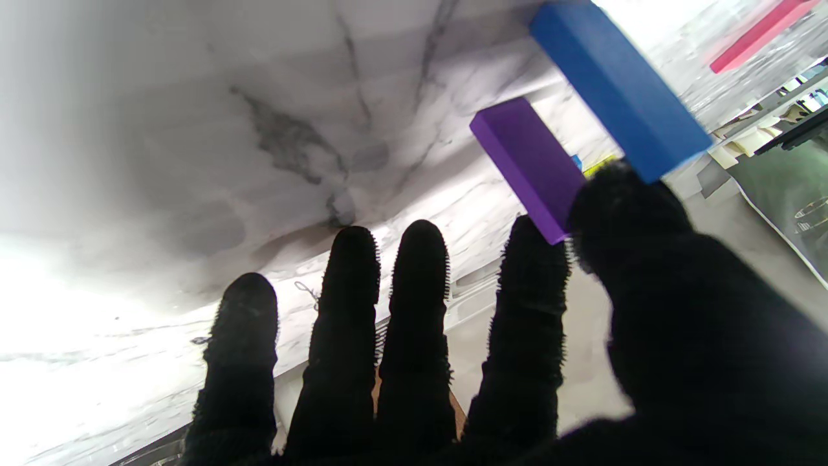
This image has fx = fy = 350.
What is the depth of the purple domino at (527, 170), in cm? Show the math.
True span ≈ 1.9 cm
Opposite edges: (508, 184), (562, 147)
Span in the image = √((562 - 508)² + (184 - 147)²) = 65 px
Distance = focal length · true span / span in the image = 350 · 1.9 / 65 = 10.2 cm
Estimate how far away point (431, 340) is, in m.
0.10
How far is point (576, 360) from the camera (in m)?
0.67
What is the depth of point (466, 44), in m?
0.07
